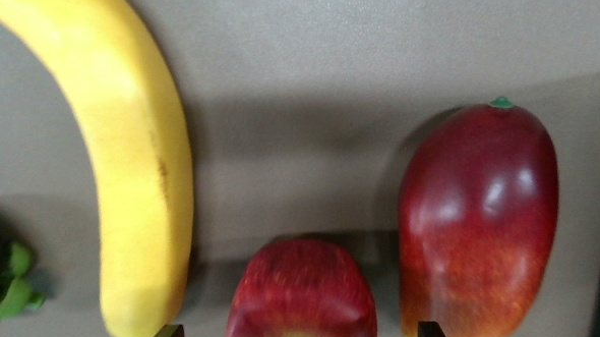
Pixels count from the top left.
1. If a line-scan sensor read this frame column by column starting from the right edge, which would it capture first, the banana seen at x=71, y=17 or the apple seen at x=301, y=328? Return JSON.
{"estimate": "the apple"}
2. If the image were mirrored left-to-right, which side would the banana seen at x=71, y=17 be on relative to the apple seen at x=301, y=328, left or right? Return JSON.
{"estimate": "right"}
